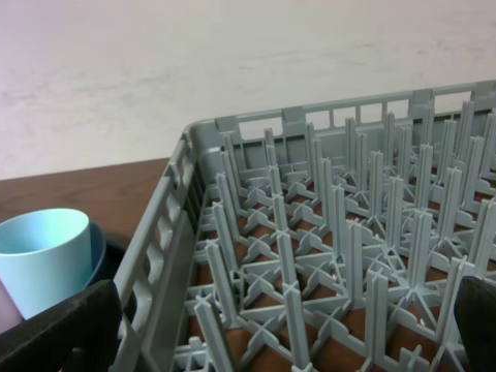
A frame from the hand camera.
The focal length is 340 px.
Which half of the photo could be discarded by mistake without losing the light blue cup, right or left?
right

If this image were projected onto a see-through screen, is the light blue cup on the right or left for viewers on the projector's side?
left

Suppose the picture is shown in a mirror. Does the large grey plastic dishwasher rack @ (393, 212) then appear on the right?
no

